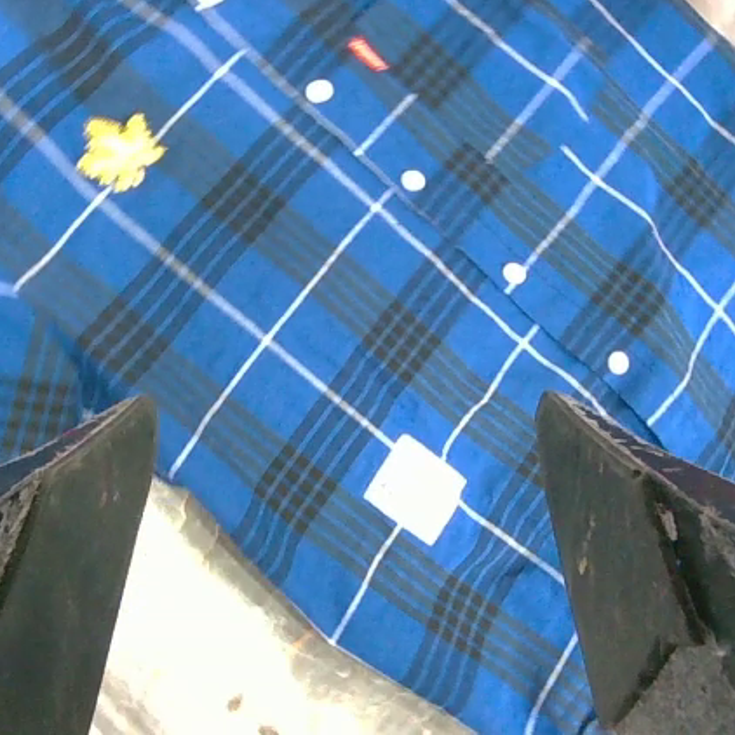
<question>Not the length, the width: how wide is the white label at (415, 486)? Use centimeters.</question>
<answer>Roughly 5.2 cm.</answer>
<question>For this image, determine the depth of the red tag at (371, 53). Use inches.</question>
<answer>Roughly 16.6 in.</answer>
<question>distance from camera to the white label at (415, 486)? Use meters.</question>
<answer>Roughly 0.395 m.</answer>
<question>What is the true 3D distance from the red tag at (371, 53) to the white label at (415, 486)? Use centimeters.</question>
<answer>Roughly 26.5 cm.</answer>
